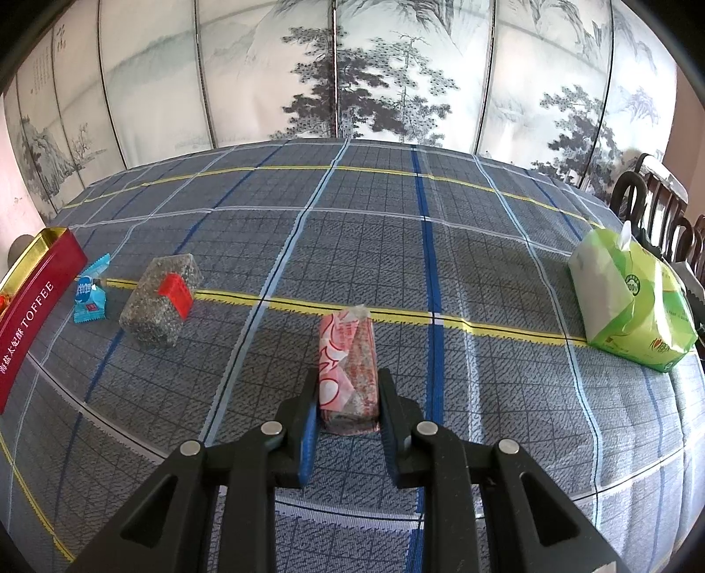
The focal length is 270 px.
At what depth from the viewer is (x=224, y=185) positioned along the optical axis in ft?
0.928

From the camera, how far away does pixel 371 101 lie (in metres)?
0.665

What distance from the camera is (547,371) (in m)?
0.127

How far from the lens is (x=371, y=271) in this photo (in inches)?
7.05

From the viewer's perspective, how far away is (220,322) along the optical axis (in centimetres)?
15.3

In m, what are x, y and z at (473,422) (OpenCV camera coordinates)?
(0.061, 0.057, 0.112)

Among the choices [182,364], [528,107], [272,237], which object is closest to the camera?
[182,364]

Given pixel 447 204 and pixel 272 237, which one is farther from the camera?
pixel 447 204

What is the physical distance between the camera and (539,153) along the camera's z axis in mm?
692

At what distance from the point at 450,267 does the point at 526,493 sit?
6.24 inches

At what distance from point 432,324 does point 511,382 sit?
5.8cm

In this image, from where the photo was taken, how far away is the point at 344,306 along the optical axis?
16.0 centimetres

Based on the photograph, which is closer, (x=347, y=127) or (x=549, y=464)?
(x=549, y=464)

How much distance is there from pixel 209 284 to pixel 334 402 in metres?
0.132

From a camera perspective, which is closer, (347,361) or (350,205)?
(347,361)

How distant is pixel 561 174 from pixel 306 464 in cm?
120.4

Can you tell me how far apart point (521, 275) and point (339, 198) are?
0.178m

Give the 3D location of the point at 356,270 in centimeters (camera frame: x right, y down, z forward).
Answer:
(0.6, -2.3, 18.1)

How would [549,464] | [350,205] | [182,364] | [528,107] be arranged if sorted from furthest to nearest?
[528,107] > [350,205] > [182,364] > [549,464]

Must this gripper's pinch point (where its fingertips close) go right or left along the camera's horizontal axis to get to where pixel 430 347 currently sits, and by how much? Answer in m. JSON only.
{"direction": "right", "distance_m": 0.044}

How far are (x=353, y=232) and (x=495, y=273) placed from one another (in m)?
0.114

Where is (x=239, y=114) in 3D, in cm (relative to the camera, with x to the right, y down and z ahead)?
(-38.1, -67.3, 73.0)

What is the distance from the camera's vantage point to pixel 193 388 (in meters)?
0.124

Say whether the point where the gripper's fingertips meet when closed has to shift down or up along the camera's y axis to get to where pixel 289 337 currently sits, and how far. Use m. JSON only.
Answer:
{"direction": "up", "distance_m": 0.019}

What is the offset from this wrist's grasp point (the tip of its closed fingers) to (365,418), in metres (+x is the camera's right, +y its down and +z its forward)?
(0.006, 0.005, -0.036)

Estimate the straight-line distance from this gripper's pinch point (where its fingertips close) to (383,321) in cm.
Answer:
4.1

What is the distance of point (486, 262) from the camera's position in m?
0.188
